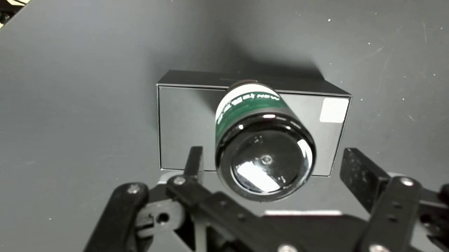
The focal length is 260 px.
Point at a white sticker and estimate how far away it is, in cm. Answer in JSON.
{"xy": [334, 109], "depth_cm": 26.7}
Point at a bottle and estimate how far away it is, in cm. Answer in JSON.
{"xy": [265, 155], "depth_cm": 15.0}
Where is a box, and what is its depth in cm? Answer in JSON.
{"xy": [191, 90], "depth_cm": 25.5}
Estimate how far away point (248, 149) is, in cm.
14.9
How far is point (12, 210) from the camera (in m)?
0.402
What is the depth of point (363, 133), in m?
0.364
